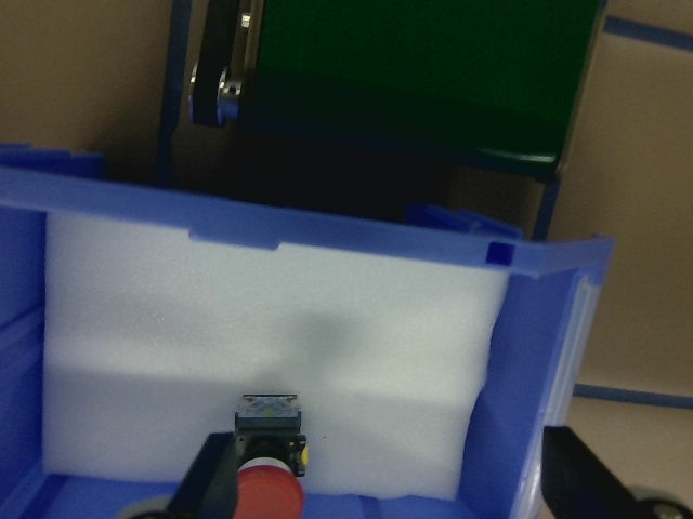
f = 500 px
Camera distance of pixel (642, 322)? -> 14 inches.
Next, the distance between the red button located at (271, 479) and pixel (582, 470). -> 7 inches.
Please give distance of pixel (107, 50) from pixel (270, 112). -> 5 inches.
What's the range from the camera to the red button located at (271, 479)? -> 10 inches.
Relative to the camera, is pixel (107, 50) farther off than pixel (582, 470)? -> Yes.
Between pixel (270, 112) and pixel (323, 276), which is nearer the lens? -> Pixel (270, 112).
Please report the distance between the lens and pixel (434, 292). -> 13 inches.
